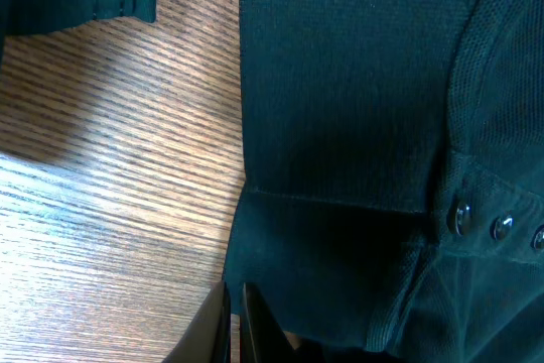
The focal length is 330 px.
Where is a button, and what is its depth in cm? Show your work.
Position in the image: (503, 223)
Opposite edges: (492, 236), (512, 216)
Span in pixels = sqrt((512 - 492)^2 + (236 - 216)^2) = 28 px
Actual span ≈ 1.0 cm
Depth = focal length * actual span / span in pixels = 330 * 1.0 / 28 = 11.8 cm
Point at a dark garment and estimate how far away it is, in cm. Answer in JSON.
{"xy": [402, 89], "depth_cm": 9.1}
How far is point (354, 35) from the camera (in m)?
0.089
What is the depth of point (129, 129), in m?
0.106
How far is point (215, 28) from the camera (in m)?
0.100
